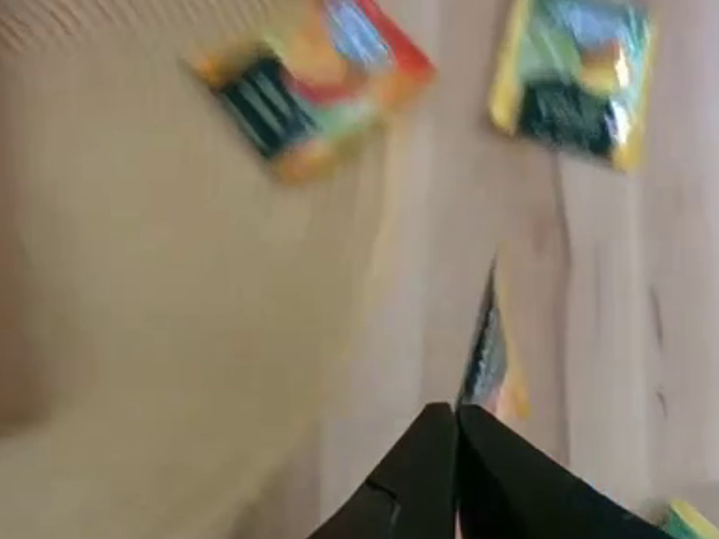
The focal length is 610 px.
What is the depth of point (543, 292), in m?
0.23
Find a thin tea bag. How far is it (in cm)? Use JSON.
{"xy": [573, 64], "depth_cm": 25.3}
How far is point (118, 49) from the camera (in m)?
0.23
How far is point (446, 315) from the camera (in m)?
0.23
